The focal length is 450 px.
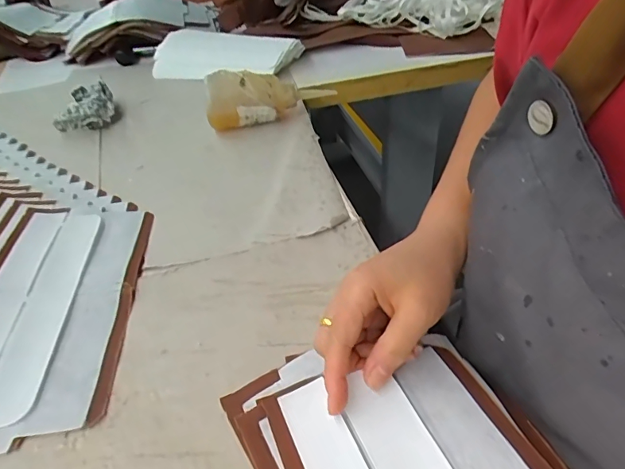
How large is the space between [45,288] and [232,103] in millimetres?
287

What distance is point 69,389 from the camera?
1.005 ft

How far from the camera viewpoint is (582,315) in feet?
0.582

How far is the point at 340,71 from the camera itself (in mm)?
693

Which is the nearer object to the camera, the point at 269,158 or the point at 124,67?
the point at 269,158

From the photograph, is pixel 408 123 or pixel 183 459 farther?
pixel 408 123

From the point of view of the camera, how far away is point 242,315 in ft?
1.140

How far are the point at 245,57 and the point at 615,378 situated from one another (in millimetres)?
737

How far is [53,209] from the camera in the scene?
1.527 ft

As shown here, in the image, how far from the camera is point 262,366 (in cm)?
31.0

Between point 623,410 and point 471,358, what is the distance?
0.437 ft

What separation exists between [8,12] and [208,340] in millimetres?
742

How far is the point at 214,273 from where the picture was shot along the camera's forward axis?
15.05 inches

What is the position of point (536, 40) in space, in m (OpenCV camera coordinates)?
(0.107, -0.093, 0.216)

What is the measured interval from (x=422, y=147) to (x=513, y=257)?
86.2 centimetres

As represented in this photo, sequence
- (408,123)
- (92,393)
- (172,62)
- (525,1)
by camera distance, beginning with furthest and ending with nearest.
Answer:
(408,123), (172,62), (92,393), (525,1)

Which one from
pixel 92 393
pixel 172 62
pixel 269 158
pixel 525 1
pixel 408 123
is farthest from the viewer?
pixel 408 123

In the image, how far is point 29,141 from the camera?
1.982 feet

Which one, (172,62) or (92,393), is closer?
(92,393)

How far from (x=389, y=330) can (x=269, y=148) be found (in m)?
0.334

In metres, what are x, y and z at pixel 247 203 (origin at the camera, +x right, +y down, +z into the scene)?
(-0.066, -0.031, 0.462)

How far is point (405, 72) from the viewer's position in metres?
0.692

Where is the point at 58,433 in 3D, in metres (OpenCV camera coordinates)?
(-0.159, 0.125, 0.284)
